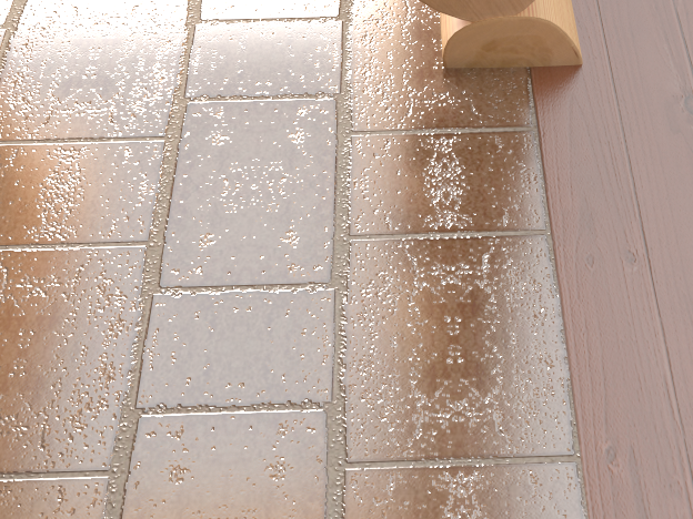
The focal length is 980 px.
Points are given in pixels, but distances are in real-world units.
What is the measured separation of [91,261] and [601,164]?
1.09 metres

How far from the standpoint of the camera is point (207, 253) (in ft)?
6.70

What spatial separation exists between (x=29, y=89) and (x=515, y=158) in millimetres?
1138

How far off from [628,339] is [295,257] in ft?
2.23

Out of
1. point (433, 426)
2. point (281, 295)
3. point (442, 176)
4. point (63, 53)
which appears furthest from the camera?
point (63, 53)

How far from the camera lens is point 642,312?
73.7 inches

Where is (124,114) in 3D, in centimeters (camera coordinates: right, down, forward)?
(-50, -33, 231)

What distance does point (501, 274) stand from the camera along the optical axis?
6.41 feet

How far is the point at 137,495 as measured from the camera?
1.72m

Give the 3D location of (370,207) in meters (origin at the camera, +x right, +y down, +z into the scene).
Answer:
(0.05, -0.11, 2.09)

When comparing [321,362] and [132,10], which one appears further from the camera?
[132,10]

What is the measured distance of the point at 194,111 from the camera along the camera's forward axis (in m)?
2.30

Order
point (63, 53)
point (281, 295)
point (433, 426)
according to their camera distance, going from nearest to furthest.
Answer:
point (433, 426) < point (281, 295) < point (63, 53)

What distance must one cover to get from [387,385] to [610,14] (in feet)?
3.88

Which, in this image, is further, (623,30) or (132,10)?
(132,10)

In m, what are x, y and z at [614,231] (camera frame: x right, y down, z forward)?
(0.55, -0.06, 2.00)

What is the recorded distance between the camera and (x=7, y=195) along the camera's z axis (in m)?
2.18

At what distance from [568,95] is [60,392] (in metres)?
1.27

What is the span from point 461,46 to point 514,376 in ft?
2.81

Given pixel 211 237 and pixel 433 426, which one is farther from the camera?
pixel 211 237

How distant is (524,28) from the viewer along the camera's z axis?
224cm

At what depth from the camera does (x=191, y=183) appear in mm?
2166

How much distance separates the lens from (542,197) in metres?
2.07
